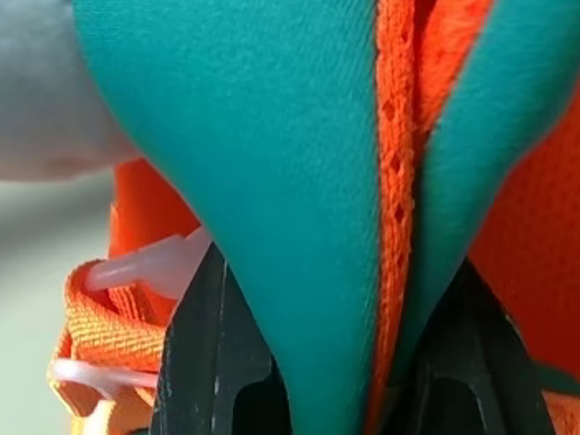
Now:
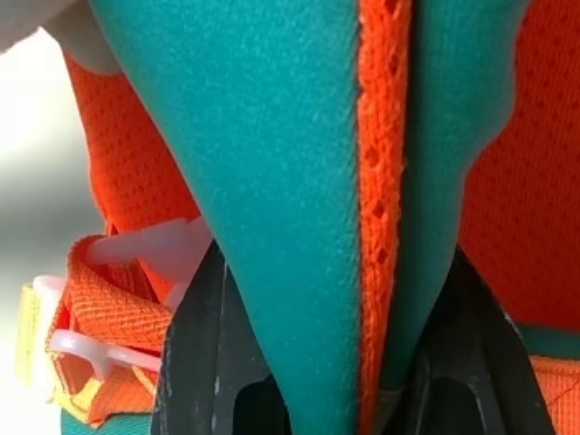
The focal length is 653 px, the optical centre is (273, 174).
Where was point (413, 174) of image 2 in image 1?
moved
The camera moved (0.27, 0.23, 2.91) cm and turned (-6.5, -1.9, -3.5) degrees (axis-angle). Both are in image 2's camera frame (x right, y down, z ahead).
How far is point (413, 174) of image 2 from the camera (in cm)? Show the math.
In image 1: it moved, so can't triangulate
Depth ≈ 7.8 cm
